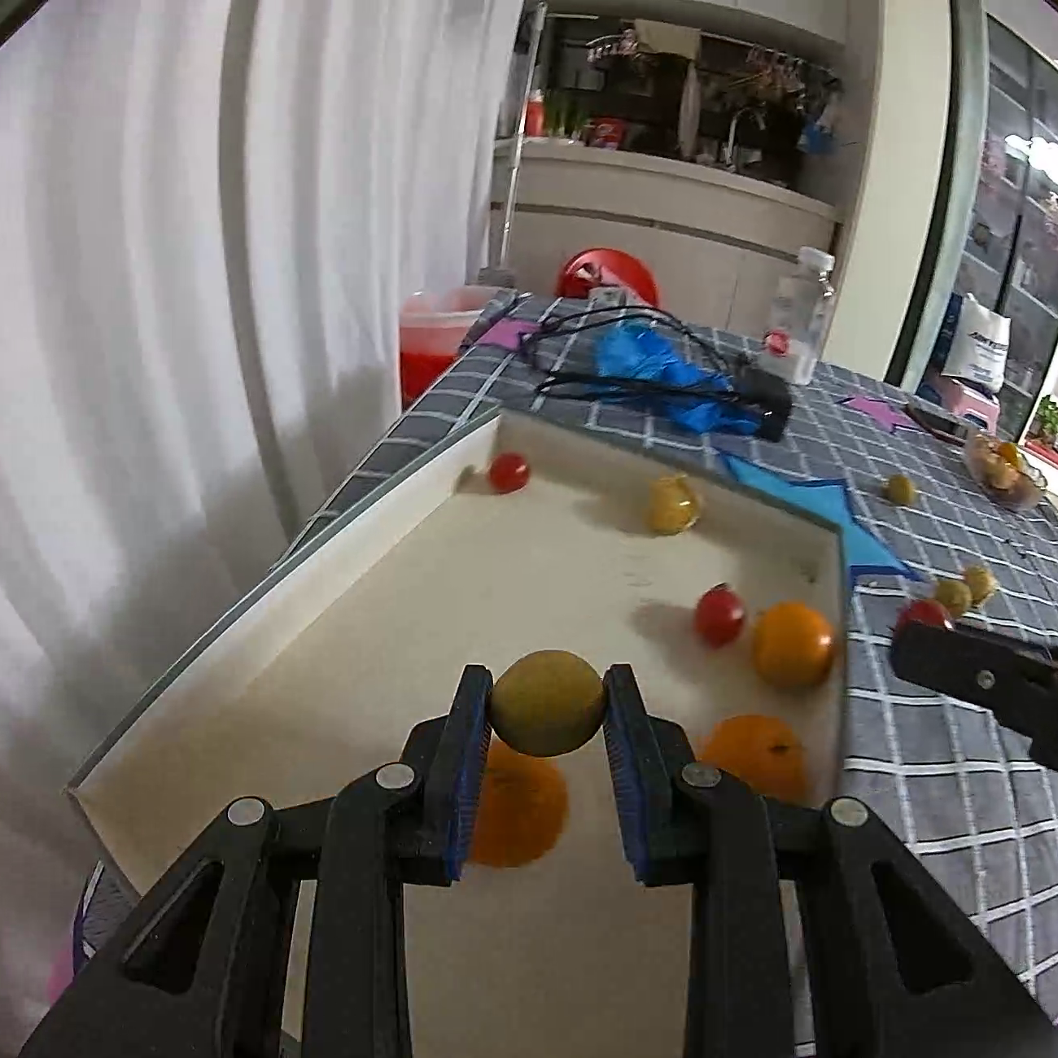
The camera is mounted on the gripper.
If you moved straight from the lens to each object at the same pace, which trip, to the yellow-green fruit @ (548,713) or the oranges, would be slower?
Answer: The oranges
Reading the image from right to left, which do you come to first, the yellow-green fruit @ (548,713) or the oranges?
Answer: The oranges
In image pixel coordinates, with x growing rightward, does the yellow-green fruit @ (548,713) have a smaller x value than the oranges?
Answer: Yes
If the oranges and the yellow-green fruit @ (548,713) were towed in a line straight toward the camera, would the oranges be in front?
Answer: No
